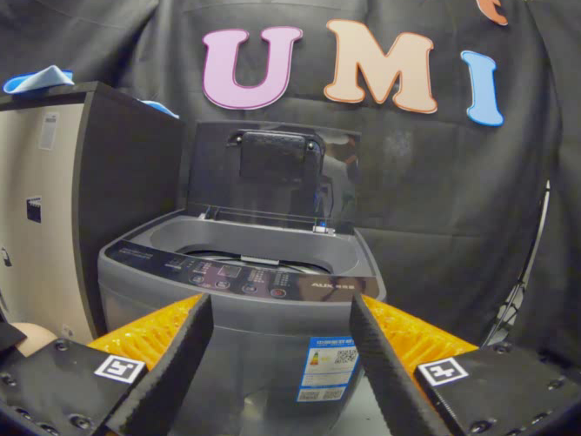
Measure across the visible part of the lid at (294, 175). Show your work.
True size ≈ 33.8 cm
Endpoints: (192, 166), (356, 181)
Apparent size = √((356 - 192)² + (181 - 166)²) = 165 px
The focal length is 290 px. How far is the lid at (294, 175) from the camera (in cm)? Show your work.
Distance = focal length × true size / apparent size = 290 × 33.8 / 165 = 59.4 cm
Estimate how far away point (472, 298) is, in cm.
76.0
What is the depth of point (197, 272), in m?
0.28
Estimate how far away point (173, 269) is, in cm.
27.7
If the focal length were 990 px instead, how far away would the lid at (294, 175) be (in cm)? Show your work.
Distance = focal length × true size / apparent size = 990 × 33.8 / 165 = 202.8 cm
